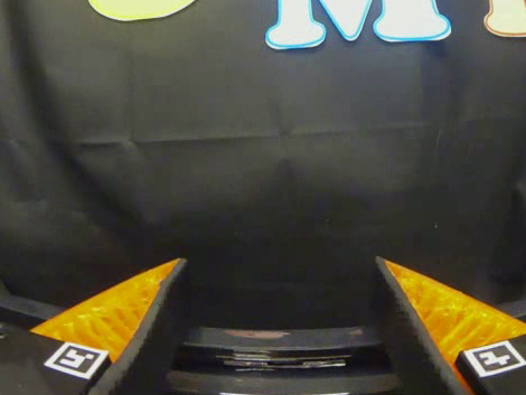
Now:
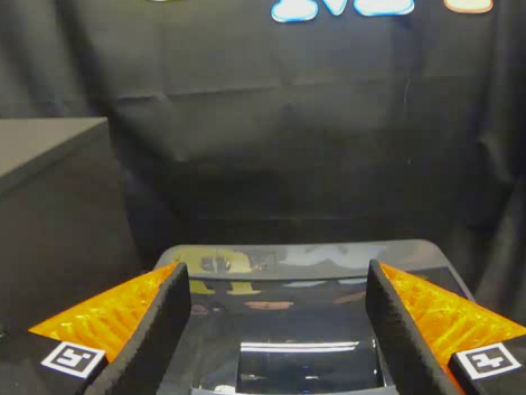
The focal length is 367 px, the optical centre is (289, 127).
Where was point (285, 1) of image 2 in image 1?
[284, 22]
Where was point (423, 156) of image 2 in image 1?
[452, 216]
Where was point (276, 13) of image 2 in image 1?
[272, 38]
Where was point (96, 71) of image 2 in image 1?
[53, 107]
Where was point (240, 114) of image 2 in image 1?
[224, 168]
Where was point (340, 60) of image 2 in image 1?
[354, 100]
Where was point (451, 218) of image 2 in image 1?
[475, 274]
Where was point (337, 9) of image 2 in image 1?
[351, 33]
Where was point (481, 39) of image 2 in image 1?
[525, 71]
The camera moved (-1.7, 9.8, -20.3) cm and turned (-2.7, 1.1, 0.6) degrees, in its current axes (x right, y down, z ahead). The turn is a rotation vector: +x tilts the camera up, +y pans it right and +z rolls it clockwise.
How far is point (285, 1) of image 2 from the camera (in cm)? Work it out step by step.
In image 1: (284, 22)
Lens distortion: too large to triangulate
Estimated depth ≈ 87.2 cm
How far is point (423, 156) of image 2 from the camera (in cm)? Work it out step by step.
In image 1: (452, 216)
Lens distortion: too large to triangulate
Estimated depth ≈ 96.2 cm
